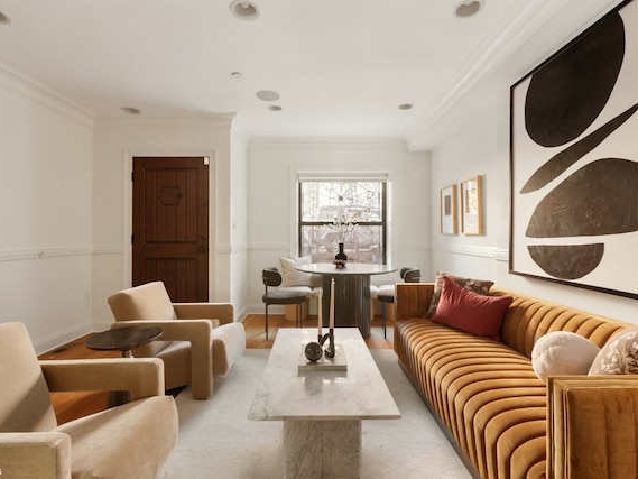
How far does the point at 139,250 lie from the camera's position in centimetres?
451

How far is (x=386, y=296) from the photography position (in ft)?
13.6

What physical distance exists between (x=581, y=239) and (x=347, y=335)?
1673 mm

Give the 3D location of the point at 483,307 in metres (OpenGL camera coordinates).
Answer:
(1.24, -0.51, -2.59)

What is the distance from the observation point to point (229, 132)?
14.6 ft

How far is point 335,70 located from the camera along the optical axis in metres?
3.15

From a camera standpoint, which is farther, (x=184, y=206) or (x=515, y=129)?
(x=184, y=206)

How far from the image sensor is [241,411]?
2.41 m

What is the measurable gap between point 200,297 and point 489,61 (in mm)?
4001

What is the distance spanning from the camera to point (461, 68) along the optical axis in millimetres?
3103

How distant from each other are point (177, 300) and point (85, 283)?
111 centimetres

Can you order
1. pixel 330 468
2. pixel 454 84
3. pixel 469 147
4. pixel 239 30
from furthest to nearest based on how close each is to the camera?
pixel 469 147 > pixel 454 84 > pixel 239 30 > pixel 330 468

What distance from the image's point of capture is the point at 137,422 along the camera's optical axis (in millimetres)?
1449

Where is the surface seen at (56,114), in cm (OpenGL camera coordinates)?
(-288, 137, -389)

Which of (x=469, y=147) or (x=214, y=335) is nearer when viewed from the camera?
(x=214, y=335)

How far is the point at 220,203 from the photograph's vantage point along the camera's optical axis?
4.45 metres

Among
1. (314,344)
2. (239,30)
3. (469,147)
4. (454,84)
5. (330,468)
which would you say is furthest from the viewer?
(469,147)

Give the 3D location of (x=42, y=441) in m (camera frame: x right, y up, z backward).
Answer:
(-0.81, -0.59, -1.04)

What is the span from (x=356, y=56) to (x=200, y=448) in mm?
3042

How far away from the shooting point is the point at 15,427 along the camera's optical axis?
144cm

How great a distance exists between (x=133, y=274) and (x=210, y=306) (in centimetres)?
191

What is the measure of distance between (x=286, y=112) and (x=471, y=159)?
2.28 metres
